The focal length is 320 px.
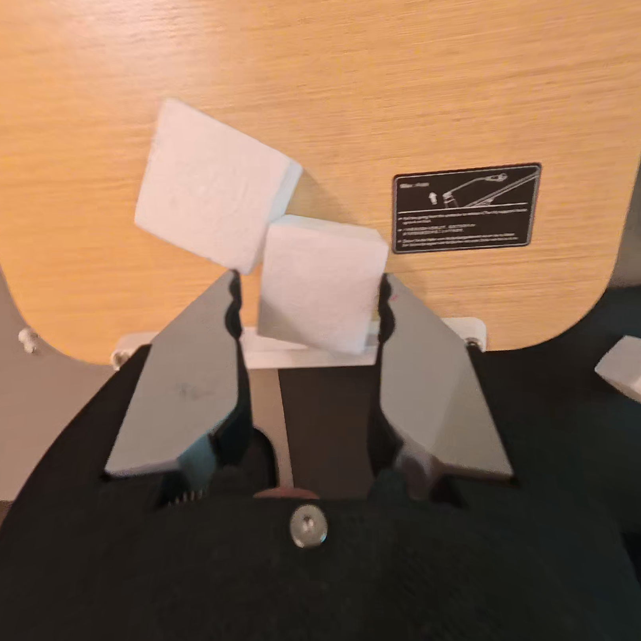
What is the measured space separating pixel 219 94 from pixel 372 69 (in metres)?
0.073

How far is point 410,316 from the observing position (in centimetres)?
10.3

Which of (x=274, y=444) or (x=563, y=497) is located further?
(x=274, y=444)

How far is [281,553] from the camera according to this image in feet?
0.160

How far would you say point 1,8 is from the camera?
5.30 inches

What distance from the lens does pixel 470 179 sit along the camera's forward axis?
0.510 ft

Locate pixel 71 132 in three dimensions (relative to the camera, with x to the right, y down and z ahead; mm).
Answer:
(-128, -96, 154)

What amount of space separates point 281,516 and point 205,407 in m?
0.031

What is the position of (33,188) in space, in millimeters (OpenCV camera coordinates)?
(-156, -72, 165)

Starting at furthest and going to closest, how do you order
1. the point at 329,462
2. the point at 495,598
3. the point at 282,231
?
the point at 329,462 → the point at 282,231 → the point at 495,598

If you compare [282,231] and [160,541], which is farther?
[282,231]

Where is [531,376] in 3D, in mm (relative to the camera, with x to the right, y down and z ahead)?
(233, 61, 365)

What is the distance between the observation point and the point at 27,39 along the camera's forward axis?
0.456ft

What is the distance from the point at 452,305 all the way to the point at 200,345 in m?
0.142

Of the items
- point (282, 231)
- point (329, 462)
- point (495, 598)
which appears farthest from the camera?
point (329, 462)

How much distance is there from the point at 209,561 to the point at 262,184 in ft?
0.384

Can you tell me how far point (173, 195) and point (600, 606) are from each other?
0.158 metres

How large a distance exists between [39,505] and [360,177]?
6.34 inches

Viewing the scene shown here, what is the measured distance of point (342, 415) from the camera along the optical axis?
1.276 ft

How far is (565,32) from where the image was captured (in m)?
0.132

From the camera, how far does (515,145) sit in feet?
0.489

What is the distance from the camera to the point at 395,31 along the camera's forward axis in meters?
0.134
